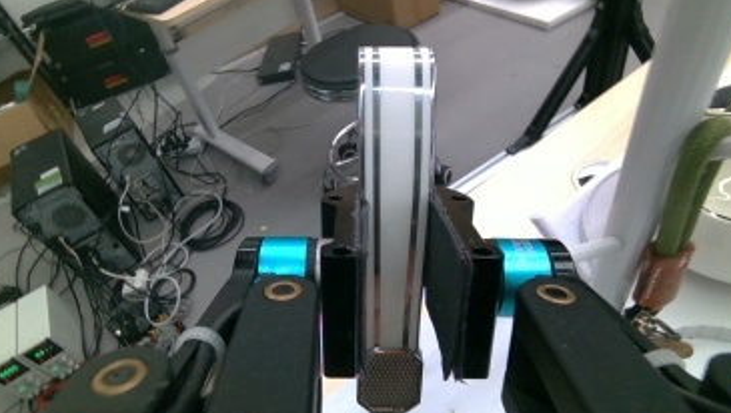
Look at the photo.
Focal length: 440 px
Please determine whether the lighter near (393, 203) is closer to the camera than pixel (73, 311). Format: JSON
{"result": true}
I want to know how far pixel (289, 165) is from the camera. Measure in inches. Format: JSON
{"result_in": 62.3}
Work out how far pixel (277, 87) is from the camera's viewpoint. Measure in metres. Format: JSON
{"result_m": 2.031}
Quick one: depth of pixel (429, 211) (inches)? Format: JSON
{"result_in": 3.5}
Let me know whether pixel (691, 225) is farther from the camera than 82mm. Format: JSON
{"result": true}
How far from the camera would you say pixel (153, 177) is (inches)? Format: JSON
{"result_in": 56.3}
